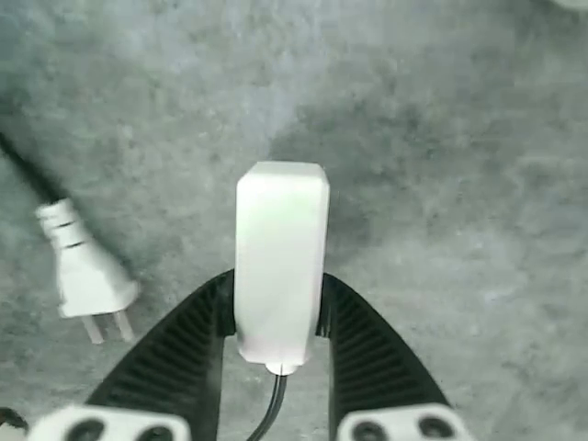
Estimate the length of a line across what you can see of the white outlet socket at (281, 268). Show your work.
Real span ≈ 2.3 cm
Edges: (235, 267), (322, 269)
Span in the image = √((322 - 235)² + (269 - 267)²) = 87 px
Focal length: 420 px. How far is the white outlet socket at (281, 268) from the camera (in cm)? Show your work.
Distance from the camera = focal length × real span / span in the image = 420 × 2.3 / 87 = 11.1 cm
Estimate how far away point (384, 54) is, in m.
0.128
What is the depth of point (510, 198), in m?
0.143
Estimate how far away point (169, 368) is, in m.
0.088
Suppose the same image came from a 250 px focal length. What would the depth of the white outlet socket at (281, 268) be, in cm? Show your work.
Distance from the camera = focal length × real span / span in the image = 250 × 2.3 / 87 = 6.6 cm
